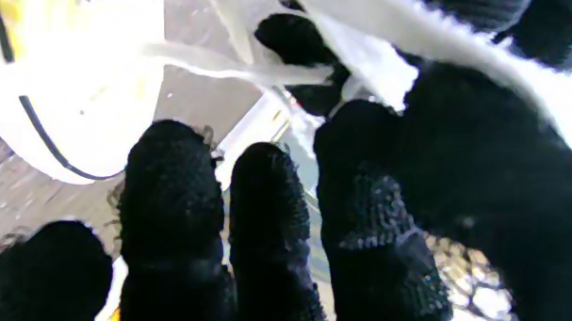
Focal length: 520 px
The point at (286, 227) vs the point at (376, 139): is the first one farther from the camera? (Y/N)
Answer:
Y.
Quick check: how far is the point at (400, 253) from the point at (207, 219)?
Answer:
roughly 3.9 cm
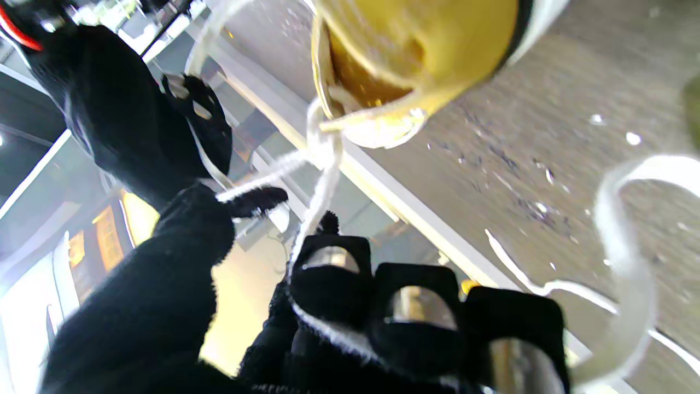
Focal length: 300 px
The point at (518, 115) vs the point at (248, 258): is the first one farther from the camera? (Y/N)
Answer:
N.
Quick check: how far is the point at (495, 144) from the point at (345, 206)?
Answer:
roughly 37.6 cm
